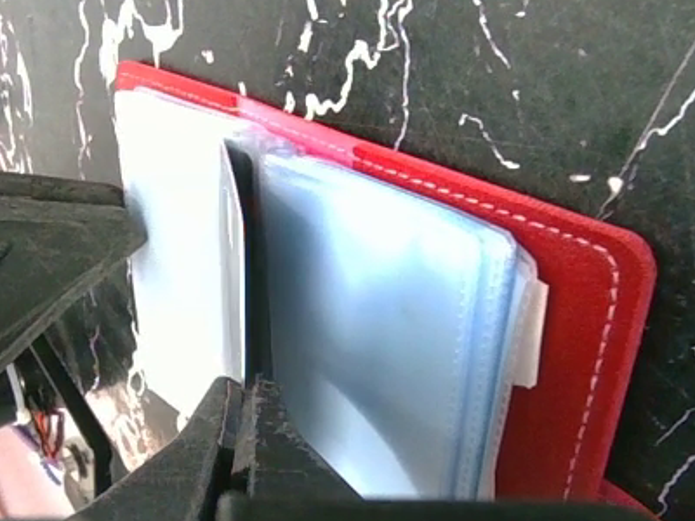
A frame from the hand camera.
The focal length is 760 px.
**Question:** The surface at (66, 7) and the surface at (42, 91): which is further from the camera? Tell me briefly.
**Answer:** The surface at (42, 91) is further away.

**Question:** The surface at (327, 106) and the surface at (635, 120): which is further from the camera? Tell me briefly.
**Answer:** The surface at (327, 106) is further away.

**Question:** The surface at (553, 235) and the surface at (372, 150): which is further from the camera? Tell me briefly.
**Answer:** The surface at (372, 150) is further away.

**Question:** What's the camera depth reading for the surface at (68, 365)? Tell me briefly.
**Answer:** Approximately 360 millimetres.

